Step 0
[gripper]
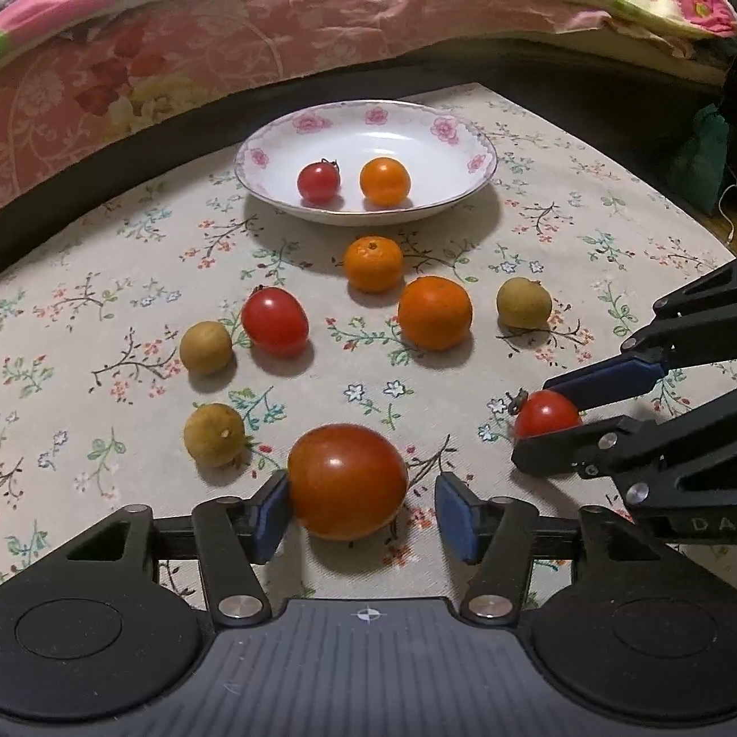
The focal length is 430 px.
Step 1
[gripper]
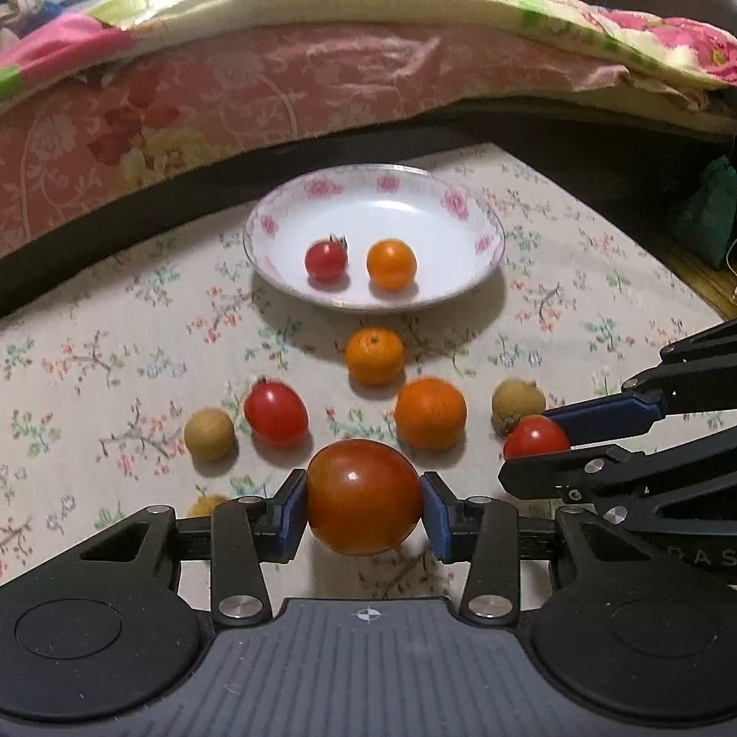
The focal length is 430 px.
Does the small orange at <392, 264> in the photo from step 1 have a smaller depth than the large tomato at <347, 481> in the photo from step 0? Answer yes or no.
No.
